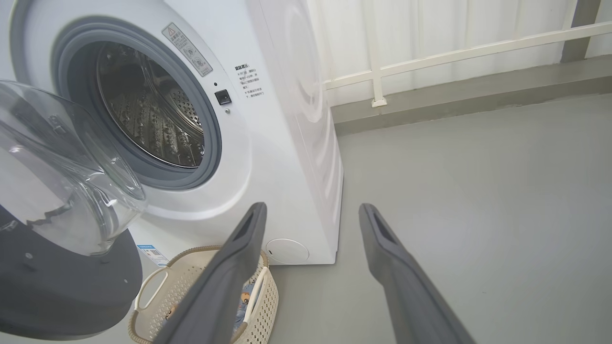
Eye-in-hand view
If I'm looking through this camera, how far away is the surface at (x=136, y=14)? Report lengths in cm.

32.5 cm.

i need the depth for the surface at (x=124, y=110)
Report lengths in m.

0.647 m.

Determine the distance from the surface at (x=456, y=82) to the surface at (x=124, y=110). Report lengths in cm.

140.1 cm.

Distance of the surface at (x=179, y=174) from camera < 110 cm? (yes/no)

Yes.

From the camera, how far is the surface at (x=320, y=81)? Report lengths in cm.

65.9 cm.

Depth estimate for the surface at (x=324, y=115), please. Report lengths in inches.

26.0 in.

